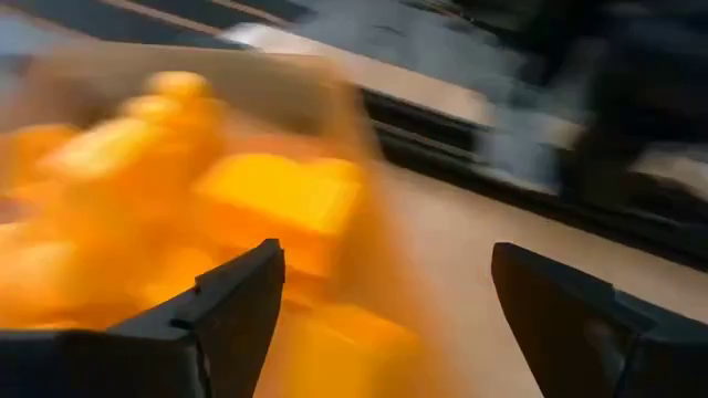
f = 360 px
**Question:** how far the yellow blocks at pixel [266, 199] from gripper fingers
I need it in millimetres.
**Answer:** 78

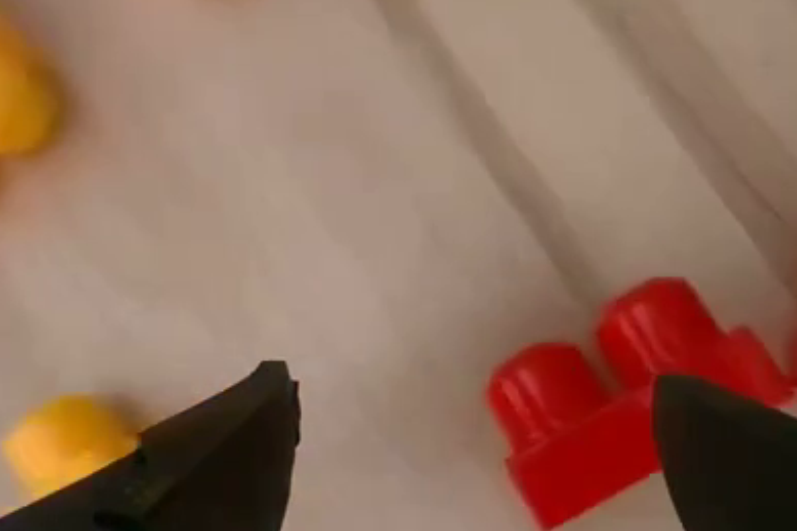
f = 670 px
**Question:** how far the small red block at pixel [627, 404] from gripper fingers
I need it in millimetres.
**Answer:** 55

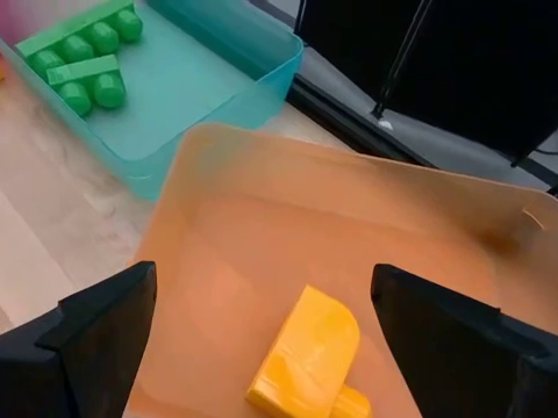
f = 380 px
**Question:** how far the translucent orange tray at pixel [417, 232] from gripper fingers
I need it in millimetres.
**Answer:** 229

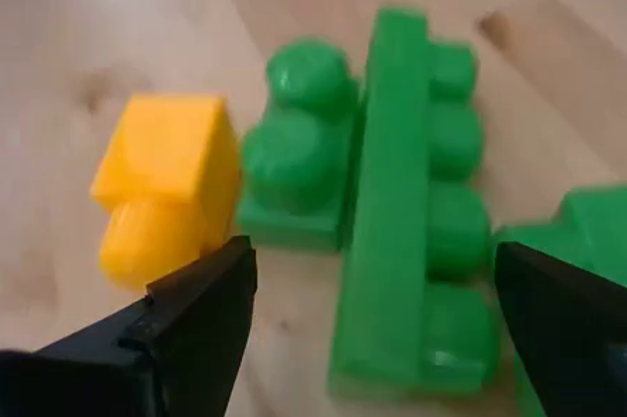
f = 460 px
**Question:** how far the yellow brick at pixel [160, 179] from gripper fingers
I need it in millimetres.
**Answer:** 64

